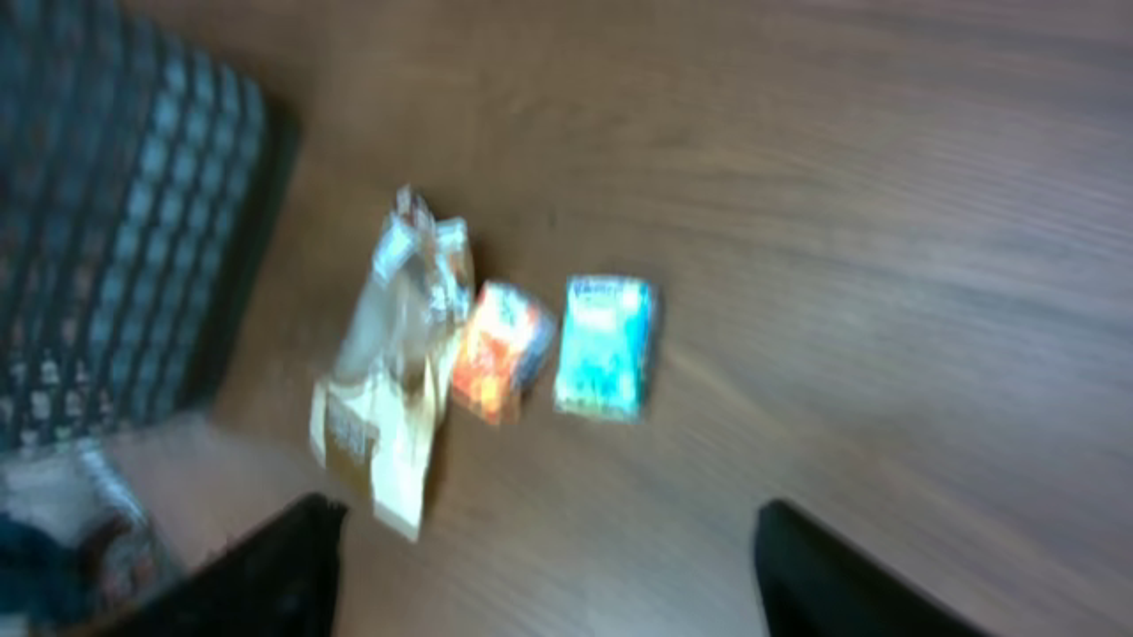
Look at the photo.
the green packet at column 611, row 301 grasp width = 5cm.
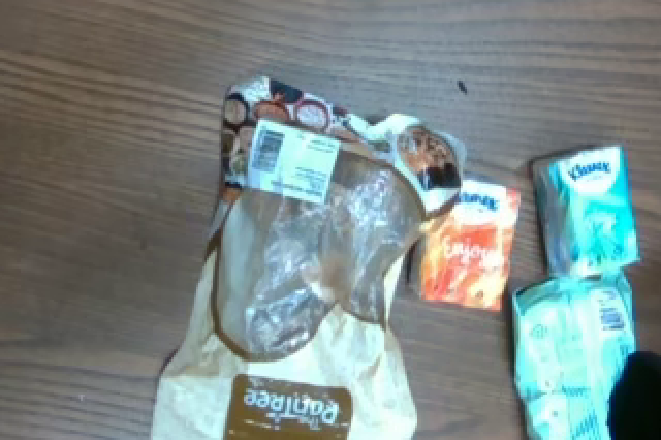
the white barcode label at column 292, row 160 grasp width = 5cm.
